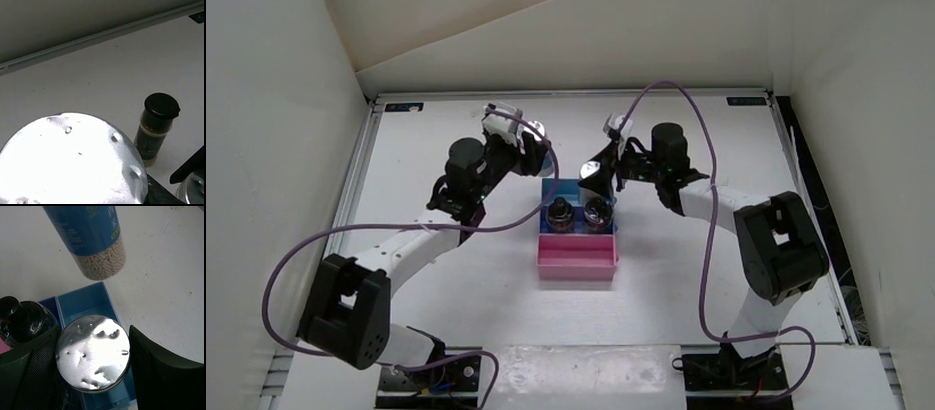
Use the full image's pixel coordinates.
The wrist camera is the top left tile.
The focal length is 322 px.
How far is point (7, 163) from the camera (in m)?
0.116
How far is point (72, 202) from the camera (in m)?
0.111
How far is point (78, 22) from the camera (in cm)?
61.8
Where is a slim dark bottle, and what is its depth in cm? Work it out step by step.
Location: (158, 126)
Endpoints: (139, 121), (166, 134)
Apparent span = √((166 - 139)² + (134 - 121)²) = 30 px
True span ≈ 3.5 cm
Depth = focal length × true span / apparent span = 322 × 3.5 / 30 = 37.6 cm
